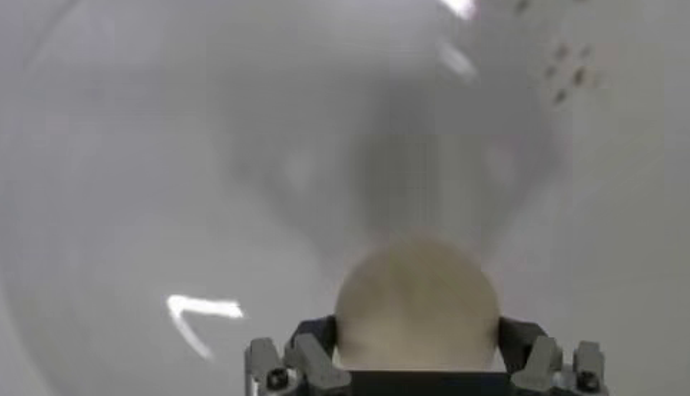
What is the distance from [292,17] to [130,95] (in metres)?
0.098

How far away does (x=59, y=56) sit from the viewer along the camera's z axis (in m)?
0.260

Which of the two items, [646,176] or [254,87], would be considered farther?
[646,176]

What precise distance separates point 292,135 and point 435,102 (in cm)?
8.8

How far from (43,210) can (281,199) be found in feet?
0.401

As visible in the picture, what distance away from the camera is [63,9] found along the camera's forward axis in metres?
0.281

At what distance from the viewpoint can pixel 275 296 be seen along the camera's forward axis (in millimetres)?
284

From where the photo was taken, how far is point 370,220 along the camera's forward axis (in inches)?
11.30

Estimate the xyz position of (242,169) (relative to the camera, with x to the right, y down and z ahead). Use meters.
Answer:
(-0.058, -0.016, 0.282)

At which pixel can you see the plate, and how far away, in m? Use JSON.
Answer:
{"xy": [146, 209], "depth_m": 0.278}

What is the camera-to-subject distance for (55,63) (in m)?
0.260

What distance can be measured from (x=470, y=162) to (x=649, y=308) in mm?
168

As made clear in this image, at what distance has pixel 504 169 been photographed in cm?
28.9

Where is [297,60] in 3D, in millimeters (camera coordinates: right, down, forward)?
(-27, -79, 282)

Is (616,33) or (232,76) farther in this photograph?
(616,33)

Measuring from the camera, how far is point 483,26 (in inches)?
11.32

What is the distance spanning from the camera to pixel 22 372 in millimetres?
272
